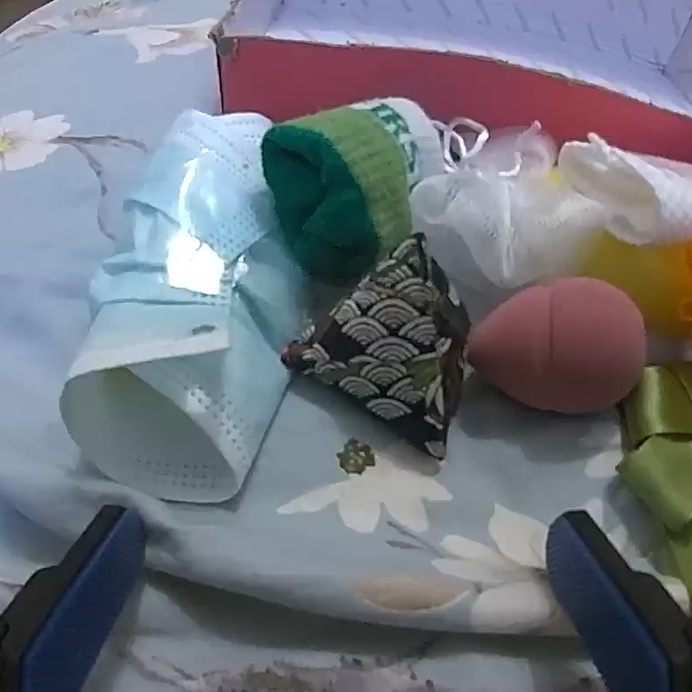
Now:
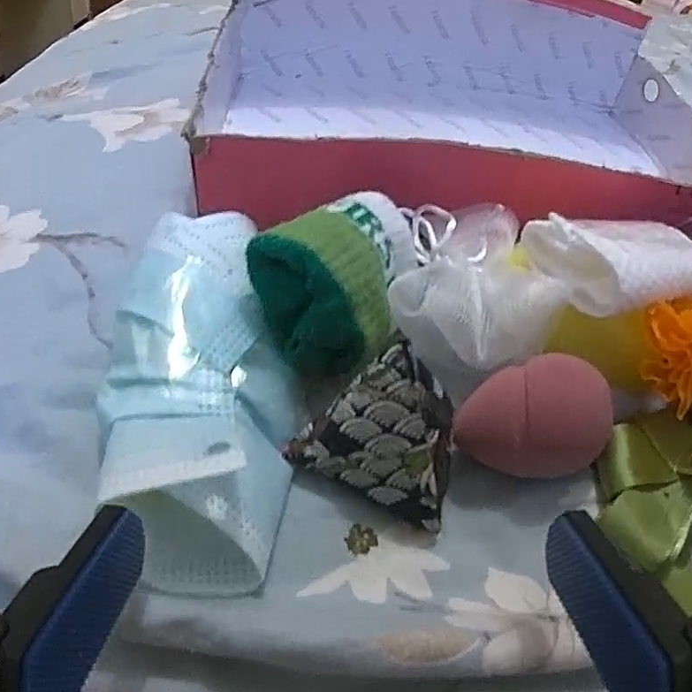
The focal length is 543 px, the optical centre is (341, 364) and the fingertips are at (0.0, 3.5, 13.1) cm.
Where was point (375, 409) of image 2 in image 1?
[382, 308]
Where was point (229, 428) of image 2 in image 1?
[220, 315]
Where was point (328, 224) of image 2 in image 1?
[350, 118]
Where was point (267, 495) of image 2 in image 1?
[256, 396]
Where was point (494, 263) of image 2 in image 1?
[527, 181]
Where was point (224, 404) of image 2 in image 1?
[221, 294]
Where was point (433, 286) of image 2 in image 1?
[458, 195]
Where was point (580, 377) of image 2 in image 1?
[612, 307]
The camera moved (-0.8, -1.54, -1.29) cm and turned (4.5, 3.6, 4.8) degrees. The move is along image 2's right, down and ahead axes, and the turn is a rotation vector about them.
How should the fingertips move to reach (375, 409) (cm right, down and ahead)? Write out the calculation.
In image 1: (382, 308)
Lens distortion: small
With the camera's turn undone = (382, 308) rotated by (-4.5, -3.6, -4.8) degrees = (345, 349)
Parallax in y = 349 - 409 = -60 px
Pixels from centre = 349 - 364 = -15 px
Depth = (focal length × move down - pixels from centre × move ahead) / parallax = (543 × (-1.54) - (-15) × (-1.29)) / (-60) = (-836.22 - 19.35) / (-60) = -855.57 / (-60) = 14.3 cm
Right of the camera = (x - centre x) × depth / focal length = (375 - 341) × 14.3 / 543 = 0.9 cm
Down from the camera = (y - centre y) × depth / focal length = (409 - 364) × 14.3 / 543 = 1.2 cm
Offset = (right, down, depth) - fingertips = (0.9, 1.2, 14.3) - (0.0, 3.5, 13.1) = (0.9, -2.3, 1.2) cm
Would the fingertips close on that exact spot? no
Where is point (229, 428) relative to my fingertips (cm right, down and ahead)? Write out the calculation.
In image 1: (220, 315)
Lens distortion: small
With the camera's turn undone = (220, 315) rotated by (-4.5, -3.6, -4.8) degrees = (182, 369)
Parallax in y = 369 - 428 = -59 px
Pixels from centre = 369 - 364 = 5 px
Depth = (focal length × move down - pixels from centre × move ahead) / parallax = (543 × (-1.54) - 5 × (-1.29)) / (-59) = (-836.22 - (-6.45)) / (-59) = -829.77 / (-59) = 14.1 cm
Right of the camera = (x - centre x) × depth / focal length = (229 - 341) × 14.1 / 543 = -2.9 cm
Down from the camera = (y - centre y) × depth / focal length = (428 - 364) × 14.1 / 543 = 1.7 cm
Offset = (right, down, depth) - fingertips = (-2.9, 1.7, 14.1) - (0.0, 3.5, 13.1) = (-2.9, -1.8, 1.0) cm
Would the fingertips close on that exact spot? no
